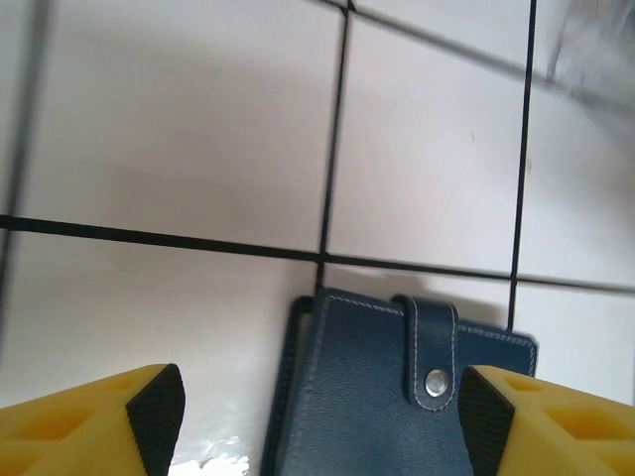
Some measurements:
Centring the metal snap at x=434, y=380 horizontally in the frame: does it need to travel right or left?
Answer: Left
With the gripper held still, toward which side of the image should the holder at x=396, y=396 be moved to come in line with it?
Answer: Left
